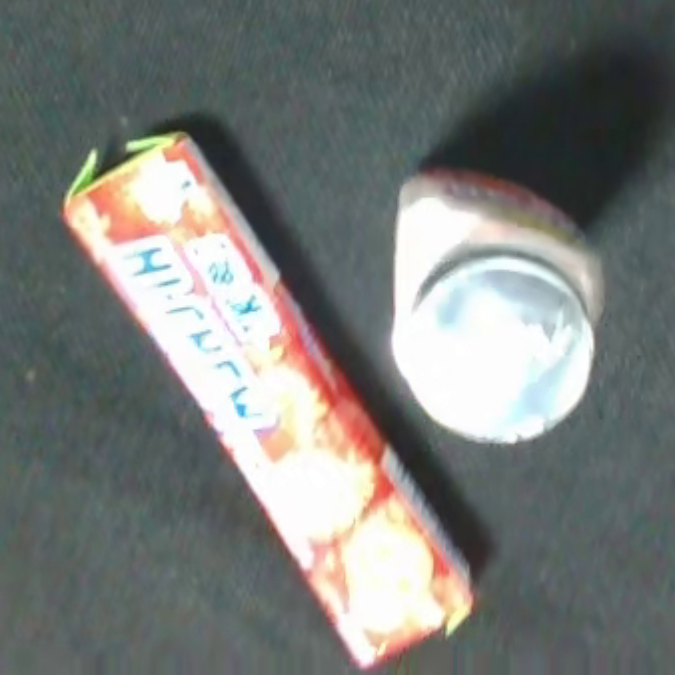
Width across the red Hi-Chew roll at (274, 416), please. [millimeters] Just about 29 mm.
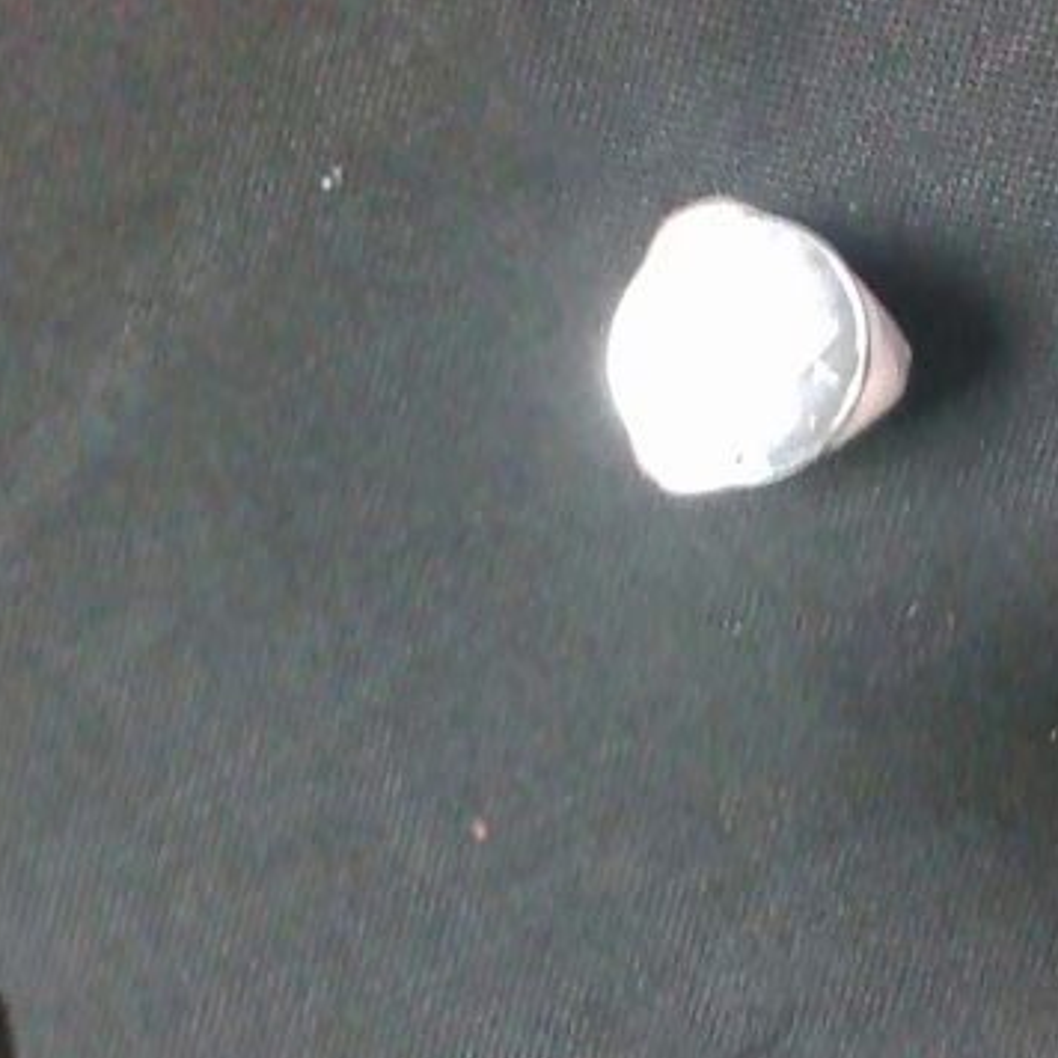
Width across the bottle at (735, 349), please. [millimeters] Just about 37 mm.
